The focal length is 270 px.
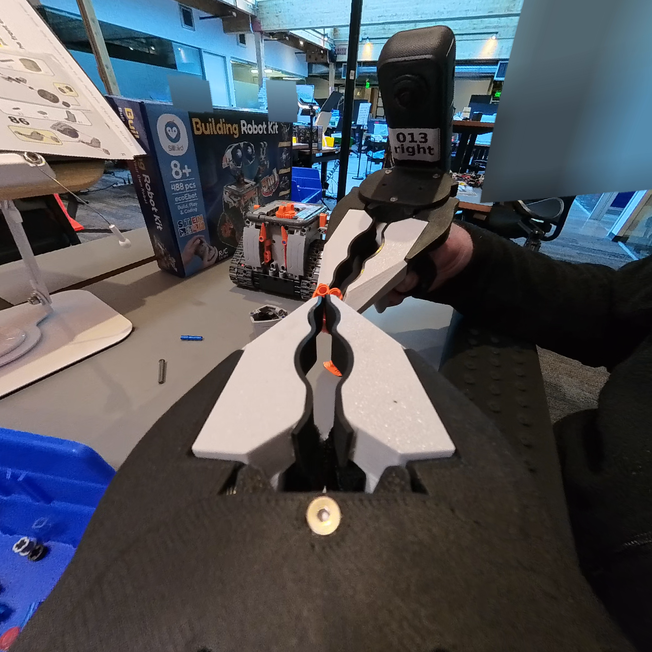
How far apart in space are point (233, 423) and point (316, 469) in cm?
16.6

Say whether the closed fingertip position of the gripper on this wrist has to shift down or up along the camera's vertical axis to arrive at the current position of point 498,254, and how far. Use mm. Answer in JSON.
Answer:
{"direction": "up", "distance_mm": 58}

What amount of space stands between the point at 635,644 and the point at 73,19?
8204mm

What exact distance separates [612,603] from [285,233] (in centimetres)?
39.2

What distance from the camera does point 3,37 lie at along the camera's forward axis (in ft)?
0.884

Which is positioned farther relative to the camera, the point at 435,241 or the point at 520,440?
the point at 520,440

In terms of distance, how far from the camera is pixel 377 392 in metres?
0.079

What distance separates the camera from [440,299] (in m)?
0.315

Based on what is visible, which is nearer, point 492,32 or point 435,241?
point 435,241

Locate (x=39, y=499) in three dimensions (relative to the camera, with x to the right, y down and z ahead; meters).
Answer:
(-0.143, 0.087, 0.137)

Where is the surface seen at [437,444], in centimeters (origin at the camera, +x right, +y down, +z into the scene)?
(2.7, 2.8, 6.5)

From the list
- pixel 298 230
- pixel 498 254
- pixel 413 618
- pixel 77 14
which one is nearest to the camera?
pixel 413 618

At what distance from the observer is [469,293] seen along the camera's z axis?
0.299 meters

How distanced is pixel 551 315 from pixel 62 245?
5.542ft

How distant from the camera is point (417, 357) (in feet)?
0.302

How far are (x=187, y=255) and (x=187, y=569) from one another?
1.507 feet

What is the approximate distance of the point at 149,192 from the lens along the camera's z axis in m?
0.369

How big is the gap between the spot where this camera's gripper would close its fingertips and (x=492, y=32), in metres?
7.406

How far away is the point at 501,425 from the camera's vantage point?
22.8 centimetres

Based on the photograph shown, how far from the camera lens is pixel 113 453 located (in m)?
0.214

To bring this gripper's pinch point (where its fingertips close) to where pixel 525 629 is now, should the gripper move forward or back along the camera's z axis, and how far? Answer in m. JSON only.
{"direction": "back", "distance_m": 0.114}

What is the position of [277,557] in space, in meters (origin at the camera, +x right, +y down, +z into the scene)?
(-0.008, 0.037, 0.044)

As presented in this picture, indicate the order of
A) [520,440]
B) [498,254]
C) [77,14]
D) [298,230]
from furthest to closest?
1. [77,14]
2. [298,230]
3. [498,254]
4. [520,440]

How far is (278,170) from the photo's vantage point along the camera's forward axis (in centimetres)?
55.3

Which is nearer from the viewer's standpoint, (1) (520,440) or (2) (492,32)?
(1) (520,440)

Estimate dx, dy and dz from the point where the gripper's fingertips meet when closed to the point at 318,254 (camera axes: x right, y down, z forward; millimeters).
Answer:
(-11, -85, 231)
